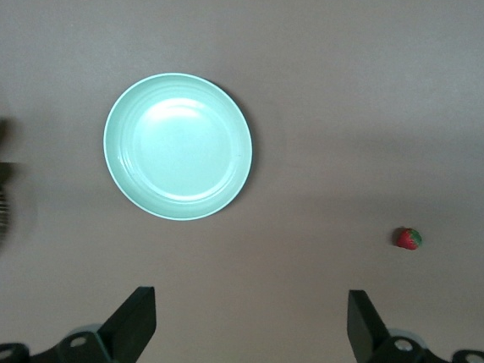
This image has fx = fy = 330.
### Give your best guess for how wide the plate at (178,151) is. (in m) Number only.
0.216

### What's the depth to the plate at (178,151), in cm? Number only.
49.5

